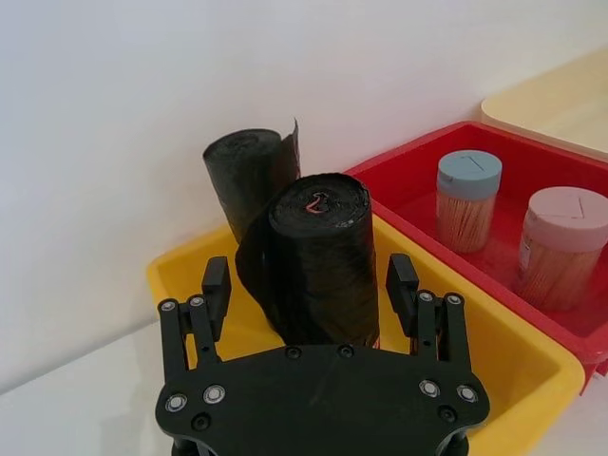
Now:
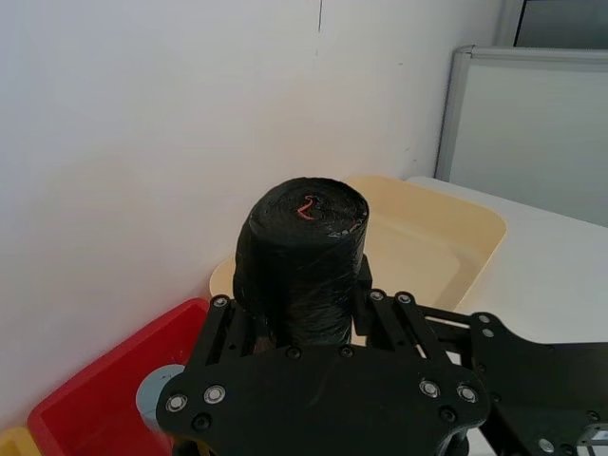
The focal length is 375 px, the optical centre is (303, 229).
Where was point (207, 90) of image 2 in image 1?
out of view
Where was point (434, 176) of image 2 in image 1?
out of view
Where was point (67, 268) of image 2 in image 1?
[377, 56]
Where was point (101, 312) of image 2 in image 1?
[388, 113]
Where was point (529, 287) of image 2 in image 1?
out of view
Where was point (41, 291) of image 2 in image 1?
[357, 72]
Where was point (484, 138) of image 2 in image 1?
out of view
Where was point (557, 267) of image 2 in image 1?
out of view
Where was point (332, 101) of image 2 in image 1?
out of view
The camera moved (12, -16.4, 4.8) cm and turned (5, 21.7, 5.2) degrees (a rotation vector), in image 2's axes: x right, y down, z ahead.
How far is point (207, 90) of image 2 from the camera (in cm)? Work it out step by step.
Same point in image 1: out of view, so can't triangulate
Depth by eye ≈ 36.1 cm
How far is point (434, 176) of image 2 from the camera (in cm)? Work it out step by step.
Same point in image 1: out of view, so can't triangulate
Depth by eye ≈ 97.6 cm
